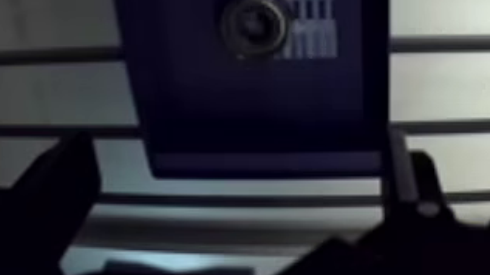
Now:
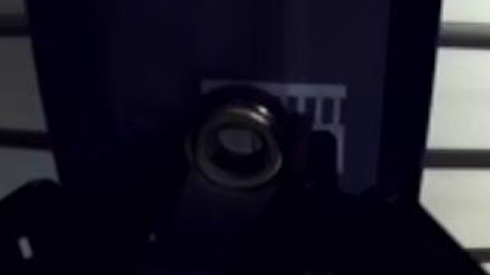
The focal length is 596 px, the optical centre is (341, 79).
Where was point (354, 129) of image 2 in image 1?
[341, 21]
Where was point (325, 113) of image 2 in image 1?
[320, 11]
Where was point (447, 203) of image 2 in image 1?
[422, 81]
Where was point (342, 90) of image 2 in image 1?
out of view
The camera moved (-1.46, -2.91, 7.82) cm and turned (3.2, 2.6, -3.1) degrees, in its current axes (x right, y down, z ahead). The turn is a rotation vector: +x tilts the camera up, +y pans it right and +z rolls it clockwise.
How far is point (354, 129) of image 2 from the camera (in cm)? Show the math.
In image 1: (341, 21)
Lens distortion: small
With the camera's turn undone = (341, 21) rotated by (-3.2, -2.6, 3.1) degrees = (316, 54)
Parallax in y = 54 - 129 = -75 px
Pixels from centre = 54 - 79 = -25 px
Depth = (focal length * move down - pixels from centre * move ahead) / parallax = (596 * (-2.91) - (-25) * 7.82) / (-75) = (-1734.36 - (-195.5)) / (-75) = -1538.86 / (-75) = 20.5 cm
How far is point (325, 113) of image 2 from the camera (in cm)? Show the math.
In image 1: (320, 11)
Lens distortion: small
With the camera's turn undone = (320, 11) rotated by (-3.2, -2.6, 3.1) degrees = (296, 43)
Parallax in y = 43 - 113 = -70 px
Pixels from centre = 43 - 79 = -36 px
Depth = (focal length * move down - pixels from centre * move ahead) / parallax = (596 * (-2.91) - (-36) * 7.82) / (-70) = (-1734.36 - (-281.52)) / (-70) = -1452.84 / (-70) = 20.8 cm
